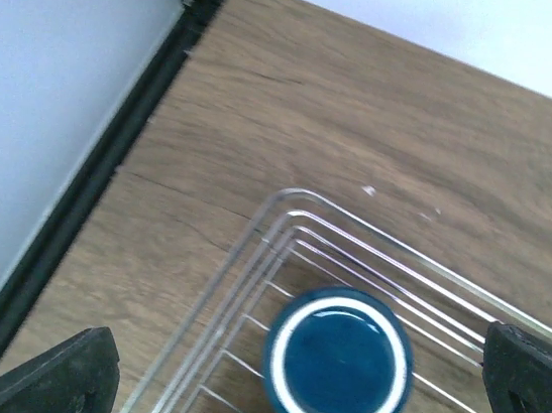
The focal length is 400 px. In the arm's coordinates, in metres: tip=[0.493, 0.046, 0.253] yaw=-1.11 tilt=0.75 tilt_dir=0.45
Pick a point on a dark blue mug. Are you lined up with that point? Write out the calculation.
Dark blue mug: at (337, 359)
Spot straight below the gripper: (297, 341)
Offset right in the picture ≈ 0.022 m
Offset up in the picture ≈ -0.010 m
Picture right, in the arm's axes = (cos(yaw), sin(yaw)) = (cos(-1.11), sin(-1.11)) = (0.445, -0.896)
Picture up, in the arm's axes = (-sin(yaw), cos(yaw)) = (0.896, 0.445)
Move = offset right * picture right + offset up * picture up = 0.022 * (0.445, -0.896) + (-0.010) * (0.896, 0.445) = (0.001, -0.024) m
New position = tip + move = (0.493, 0.046) + (0.001, -0.024) = (0.494, 0.022) m
Distance to move = sqrt(0.001^2 + (-0.024)^2) = 0.024 m
Lined up (within 0.02 m)? 0.024 >= 0.02, so no
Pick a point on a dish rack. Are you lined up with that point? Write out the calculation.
Dish rack: at (304, 243)
Spot straight below the gripper: (297, 341)
Offset right in the picture ≈ 0.007 m
Offset up in the picture ≈ 0.079 m
Picture right, in the arm's axes = (cos(yaw), sin(yaw)) = (cos(-1.11), sin(-1.11)) = (0.445, -0.896)
Picture up, in the arm's axes = (-sin(yaw), cos(yaw)) = (0.896, 0.445)
Move = offset right * picture right + offset up * picture up = 0.007 * (0.445, -0.896) + 0.079 * (0.896, 0.445) = (0.074, 0.029) m
New position = tip + move = (0.493, 0.046) + (0.074, 0.029) = (0.567, 0.075) m
Distance to move = sqrt(0.074^2 + 0.029^2) = 0.079 m
Lined up (within 0.02 m)? 0.079 >= 0.02, so no
